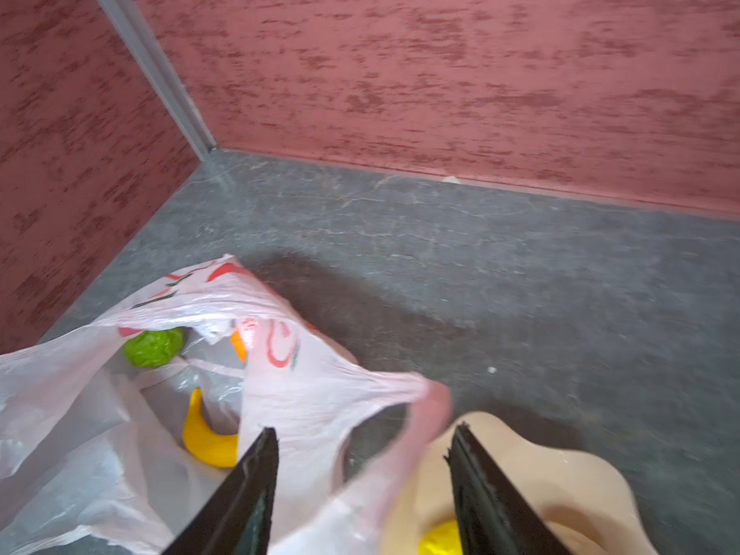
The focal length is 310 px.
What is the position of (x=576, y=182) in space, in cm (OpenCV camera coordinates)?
(31.5, -13.7, 48.9)

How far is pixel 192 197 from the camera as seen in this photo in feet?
2.04

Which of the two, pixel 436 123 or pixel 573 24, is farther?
pixel 436 123

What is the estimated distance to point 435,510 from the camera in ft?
0.94

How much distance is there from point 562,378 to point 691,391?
11.5 cm

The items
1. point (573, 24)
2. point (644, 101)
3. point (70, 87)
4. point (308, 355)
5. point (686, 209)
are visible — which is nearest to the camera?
point (308, 355)

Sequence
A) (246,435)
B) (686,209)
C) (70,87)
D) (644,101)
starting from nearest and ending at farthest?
(246,435) → (644,101) → (686,209) → (70,87)

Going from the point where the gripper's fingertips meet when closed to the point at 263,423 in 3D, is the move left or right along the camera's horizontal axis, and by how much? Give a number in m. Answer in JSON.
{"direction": "left", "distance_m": 0.093}

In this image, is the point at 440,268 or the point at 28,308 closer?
the point at 440,268

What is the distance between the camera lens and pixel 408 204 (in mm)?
521

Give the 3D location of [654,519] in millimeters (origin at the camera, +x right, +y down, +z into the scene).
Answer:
(244, 195, 283)

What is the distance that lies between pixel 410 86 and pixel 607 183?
0.32m

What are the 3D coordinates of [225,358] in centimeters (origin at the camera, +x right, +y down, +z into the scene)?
(-19.7, 10.3, 42.1)

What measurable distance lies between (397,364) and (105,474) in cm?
29.5

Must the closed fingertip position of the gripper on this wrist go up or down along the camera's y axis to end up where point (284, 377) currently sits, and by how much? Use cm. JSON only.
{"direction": "down", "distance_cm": 3.5}

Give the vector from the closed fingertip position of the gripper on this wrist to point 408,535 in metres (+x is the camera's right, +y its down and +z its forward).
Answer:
(0.037, 0.161, 0.182)

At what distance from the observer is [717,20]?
307 mm

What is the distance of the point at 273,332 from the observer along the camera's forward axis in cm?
30.9

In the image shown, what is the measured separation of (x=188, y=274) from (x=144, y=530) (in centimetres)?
21.6

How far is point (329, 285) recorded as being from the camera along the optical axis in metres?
0.46

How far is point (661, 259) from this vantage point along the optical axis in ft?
1.33

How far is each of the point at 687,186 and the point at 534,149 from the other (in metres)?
0.20

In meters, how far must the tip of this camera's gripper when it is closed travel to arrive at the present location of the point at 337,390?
0.15

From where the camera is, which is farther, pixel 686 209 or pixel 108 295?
pixel 108 295

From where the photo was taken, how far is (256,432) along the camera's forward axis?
0.29 meters

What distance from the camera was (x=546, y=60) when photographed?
378mm

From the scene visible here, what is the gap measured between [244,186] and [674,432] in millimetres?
693
